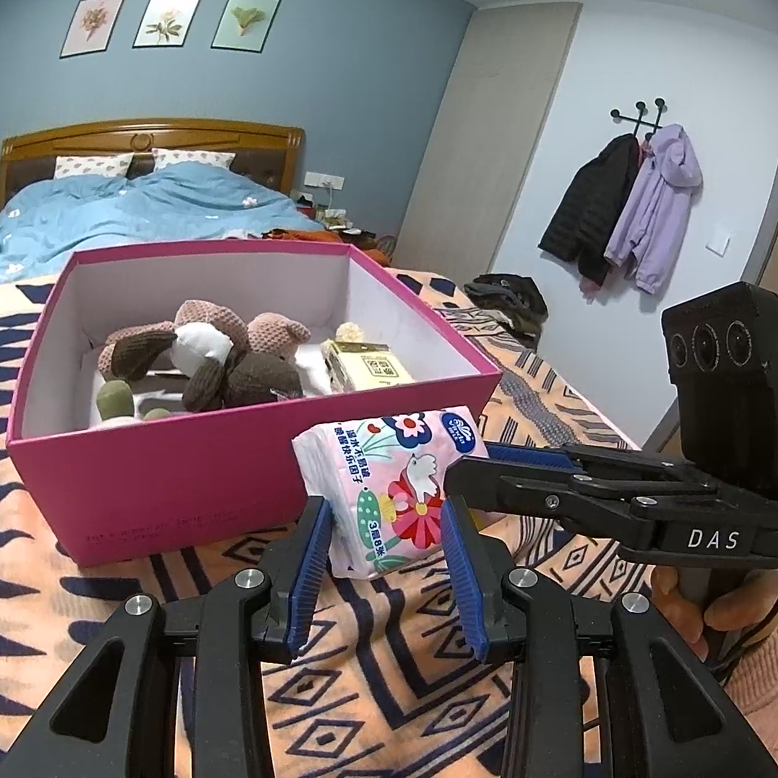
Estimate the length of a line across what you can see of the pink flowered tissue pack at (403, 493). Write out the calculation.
True span ≈ 4.9 cm
Edge pixels: (379, 418), (424, 556)
Span in the image = √((424 - 379)² + (556 - 418)²) = 145 px
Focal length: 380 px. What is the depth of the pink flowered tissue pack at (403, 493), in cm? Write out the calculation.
Distance from the camera = focal length × true span / span in the image = 380 × 4.9 / 145 = 12.8 cm
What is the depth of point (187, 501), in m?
0.172
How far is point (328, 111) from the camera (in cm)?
166.5
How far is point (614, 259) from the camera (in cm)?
115.9
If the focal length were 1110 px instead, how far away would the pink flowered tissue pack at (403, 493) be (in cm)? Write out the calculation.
Distance from the camera = focal length × true span / span in the image = 1110 × 4.9 / 145 = 37.5 cm
